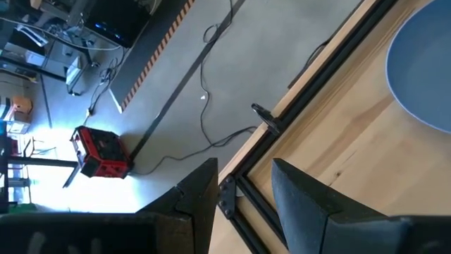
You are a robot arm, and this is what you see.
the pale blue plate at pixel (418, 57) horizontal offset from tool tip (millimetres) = 254 right
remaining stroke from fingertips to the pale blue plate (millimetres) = 231
